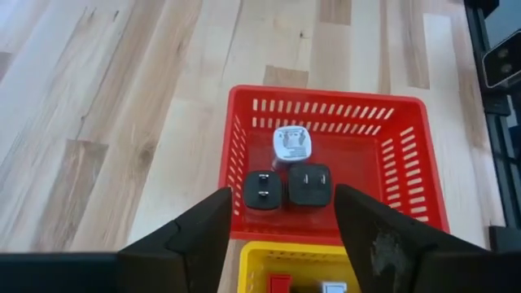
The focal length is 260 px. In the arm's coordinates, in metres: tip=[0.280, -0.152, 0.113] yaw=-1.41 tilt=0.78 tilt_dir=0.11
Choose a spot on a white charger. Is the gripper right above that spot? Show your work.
White charger: at (291, 138)
Spot straight below the gripper: (268, 231)
Gap right in the picture ≈ 0.017 m
Gap up in the picture ≈ 0.068 m
Picture right, in the arm's axes = (cos(yaw), sin(yaw)) = (cos(-1.41), sin(-1.41)) = (0.160, -0.987)
Picture up, in the arm's axes = (-sin(yaw), cos(yaw)) = (0.987, 0.160)
Move = gap right × picture right + gap up × picture up = 0.017 × (0.160, -0.987) + 0.068 × (0.987, 0.160) = (0.070, -0.006) m
Goal = tip + move = (0.280, -0.152) + (0.070, -0.006) = (0.350, -0.158) m
Length of the move = √(0.070² + (-0.006)²) = 0.070 m
Lined up (within 0.02 m)? 0.070 ≥ 0.02, so no
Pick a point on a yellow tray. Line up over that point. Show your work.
Yellow tray: at (275, 260)
Spot straight below the gripper: (268, 231)
Gap right in the picture ≈ 0.004 m
Gap up in the picture ≈ -0.023 m
Picture right, in the arm's axes = (cos(yaw), sin(yaw)) = (cos(-1.41), sin(-1.41)) = (0.160, -0.987)
Picture up, in the arm's axes = (-sin(yaw), cos(yaw)) = (0.987, 0.160)
Move = gap right × picture right + gap up × picture up = 0.004 × (0.160, -0.987) + (-0.023) × (0.987, 0.160) = (-0.022, -0.008) m
Goal = tip + move = (0.280, -0.152) + (-0.022, -0.008) = (0.258, -0.160) m
Length of the move = √((-0.022)² + (-0.008)²) = 0.023 m
Already lined up (within 0.02 m)? 0.023 ≥ 0.02, so no
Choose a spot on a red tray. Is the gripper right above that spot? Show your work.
Red tray: at (368, 129)
Spot straight below the gripper: (268, 231)
Gap right in the picture ≈ 0.091 m
Gap up in the picture ≈ 0.089 m
Picture right, in the arm's axes = (cos(yaw), sin(yaw)) = (cos(-1.41), sin(-1.41)) = (0.160, -0.987)
Picture up, in the arm's axes = (-sin(yaw), cos(yaw)) = (0.987, 0.160)
Move = gap right × picture right + gap up × picture up = 0.091 × (0.160, -0.987) + 0.089 × (0.987, 0.160) = (0.102, -0.076) m
Goal = tip + move = (0.280, -0.152) + (0.102, -0.076) = (0.382, -0.228) m
Length of the move = √(0.102² + (-0.076)²) = 0.127 m
Lined up (within 0.02 m)? 0.127 ≥ 0.02, so no
